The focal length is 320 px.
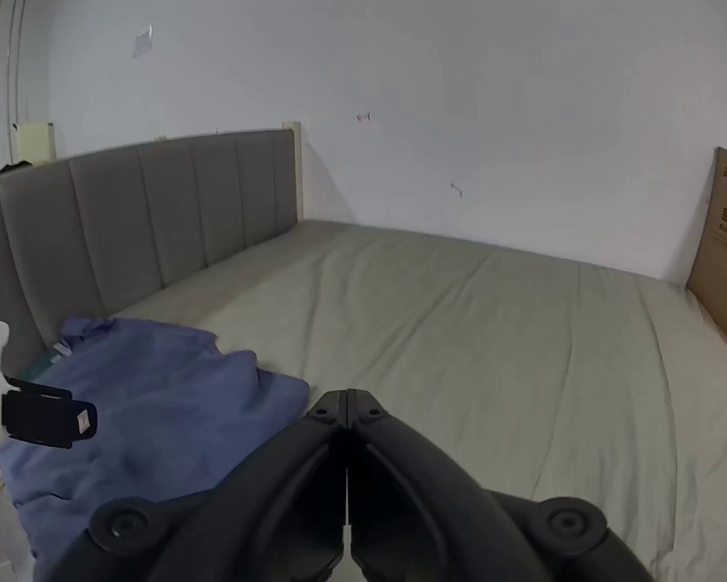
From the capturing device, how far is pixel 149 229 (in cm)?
60.6

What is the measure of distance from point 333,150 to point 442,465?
1.157 m

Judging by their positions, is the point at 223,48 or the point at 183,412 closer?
the point at 183,412

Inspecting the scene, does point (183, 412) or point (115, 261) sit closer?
point (183, 412)

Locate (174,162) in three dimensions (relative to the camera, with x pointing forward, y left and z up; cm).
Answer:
(62.1, 44.8, 29.7)

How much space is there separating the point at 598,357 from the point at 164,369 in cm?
75.4

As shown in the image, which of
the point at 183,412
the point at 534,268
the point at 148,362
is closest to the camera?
the point at 183,412

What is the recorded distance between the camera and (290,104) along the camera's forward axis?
1052 mm

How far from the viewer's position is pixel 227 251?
0.868 metres

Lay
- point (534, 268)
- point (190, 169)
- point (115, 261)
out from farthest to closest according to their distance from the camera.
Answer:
1. point (534, 268)
2. point (190, 169)
3. point (115, 261)

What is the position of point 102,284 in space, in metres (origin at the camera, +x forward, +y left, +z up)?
(0.523, 0.550, 0.001)

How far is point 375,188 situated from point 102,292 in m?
0.903

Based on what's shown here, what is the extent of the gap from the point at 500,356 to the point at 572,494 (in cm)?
26.5

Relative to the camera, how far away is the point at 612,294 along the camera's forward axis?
69.6 cm

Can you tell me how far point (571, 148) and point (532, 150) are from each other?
0.130 metres

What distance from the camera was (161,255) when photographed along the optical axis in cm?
65.4

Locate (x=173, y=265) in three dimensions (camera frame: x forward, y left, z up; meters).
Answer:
(0.697, 0.472, 0.057)

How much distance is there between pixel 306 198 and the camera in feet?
3.969

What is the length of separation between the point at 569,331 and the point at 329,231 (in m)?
0.790

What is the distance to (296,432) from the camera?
0.084 m

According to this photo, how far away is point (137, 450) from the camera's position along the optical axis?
0.984 ft

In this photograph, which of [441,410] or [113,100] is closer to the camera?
[441,410]

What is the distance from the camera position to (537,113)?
0.774m
